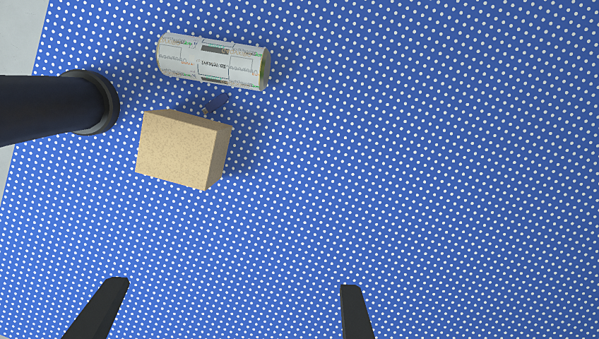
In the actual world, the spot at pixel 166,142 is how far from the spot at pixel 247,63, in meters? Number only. 0.137
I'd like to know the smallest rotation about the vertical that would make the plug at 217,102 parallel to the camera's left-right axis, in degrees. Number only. 33
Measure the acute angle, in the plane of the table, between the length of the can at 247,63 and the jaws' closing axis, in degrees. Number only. 8
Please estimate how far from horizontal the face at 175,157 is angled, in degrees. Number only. 0
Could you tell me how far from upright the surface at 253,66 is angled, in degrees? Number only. 88
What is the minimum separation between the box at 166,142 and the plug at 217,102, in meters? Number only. 0.005
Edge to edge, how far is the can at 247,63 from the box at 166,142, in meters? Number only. 0.045
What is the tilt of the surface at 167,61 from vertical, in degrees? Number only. 70
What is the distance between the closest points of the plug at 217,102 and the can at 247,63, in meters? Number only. 0.016
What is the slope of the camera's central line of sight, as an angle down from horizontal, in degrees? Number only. 77
